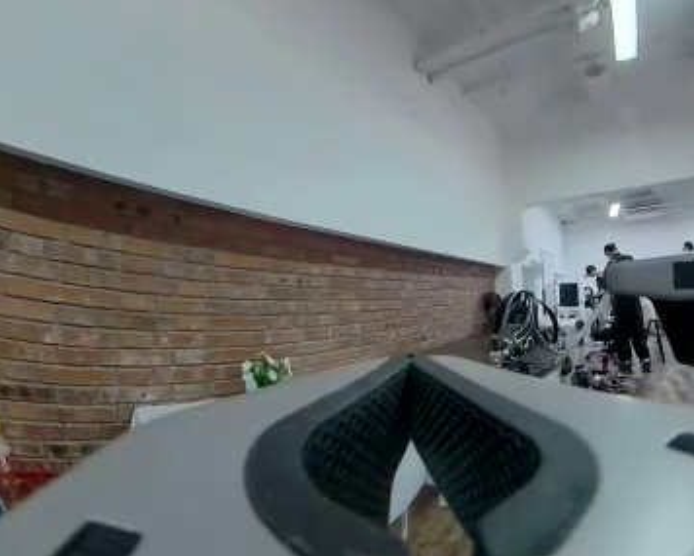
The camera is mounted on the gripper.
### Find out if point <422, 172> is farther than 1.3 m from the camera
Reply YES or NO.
YES

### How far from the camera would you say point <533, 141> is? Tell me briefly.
About 2.64 m from the camera.

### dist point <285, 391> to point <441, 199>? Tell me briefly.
Just about 1.99 m.

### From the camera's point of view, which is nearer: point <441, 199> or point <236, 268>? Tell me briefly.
Should be point <236, 268>.

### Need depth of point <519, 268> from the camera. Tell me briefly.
Close to 2.94 m.

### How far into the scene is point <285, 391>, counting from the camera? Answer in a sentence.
The depth is 0.10 m.

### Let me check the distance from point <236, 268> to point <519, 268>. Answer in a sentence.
My estimate is 2.96 m.

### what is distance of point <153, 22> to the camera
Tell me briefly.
Looks like 0.67 m.

